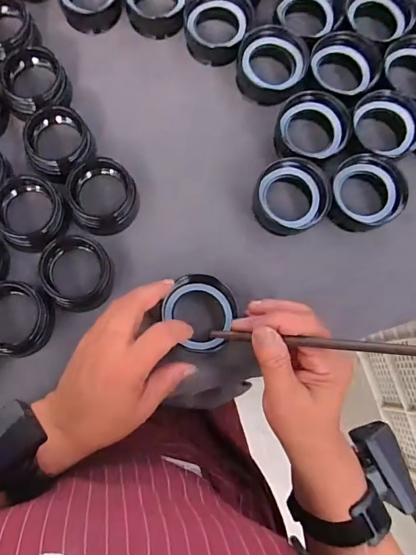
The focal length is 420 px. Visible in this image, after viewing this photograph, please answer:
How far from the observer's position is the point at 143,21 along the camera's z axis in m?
0.447

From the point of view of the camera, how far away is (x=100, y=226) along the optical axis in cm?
39.6

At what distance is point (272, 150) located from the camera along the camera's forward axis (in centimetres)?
44.7

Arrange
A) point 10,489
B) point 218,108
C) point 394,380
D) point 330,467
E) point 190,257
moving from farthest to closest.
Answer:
point 394,380 > point 218,108 > point 190,257 > point 330,467 > point 10,489

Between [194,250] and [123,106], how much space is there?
6.83 inches

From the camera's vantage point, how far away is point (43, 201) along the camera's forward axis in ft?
1.314

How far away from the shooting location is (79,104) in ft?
1.395

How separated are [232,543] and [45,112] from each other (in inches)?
14.79

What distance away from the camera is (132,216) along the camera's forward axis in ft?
1.299

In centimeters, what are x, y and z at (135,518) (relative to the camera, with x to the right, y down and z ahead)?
(-4.6, 15.1, 25.0)

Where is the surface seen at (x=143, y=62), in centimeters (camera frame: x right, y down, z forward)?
(-7.3, -23.3, 46.0)

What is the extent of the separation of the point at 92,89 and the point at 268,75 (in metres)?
0.184

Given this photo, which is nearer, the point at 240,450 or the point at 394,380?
the point at 240,450

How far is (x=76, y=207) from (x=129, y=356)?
16.1 cm

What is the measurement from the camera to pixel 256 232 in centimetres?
42.1

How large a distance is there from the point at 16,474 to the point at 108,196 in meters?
0.255

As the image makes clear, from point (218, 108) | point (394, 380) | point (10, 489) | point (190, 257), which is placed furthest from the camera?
point (394, 380)

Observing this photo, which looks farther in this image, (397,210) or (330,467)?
(397,210)

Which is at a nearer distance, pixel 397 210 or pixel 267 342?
pixel 267 342

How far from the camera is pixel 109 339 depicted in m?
0.310

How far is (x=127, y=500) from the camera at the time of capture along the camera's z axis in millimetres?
272

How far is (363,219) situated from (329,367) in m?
0.171

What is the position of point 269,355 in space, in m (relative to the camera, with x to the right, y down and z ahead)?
(0.043, 0.058, 0.310)
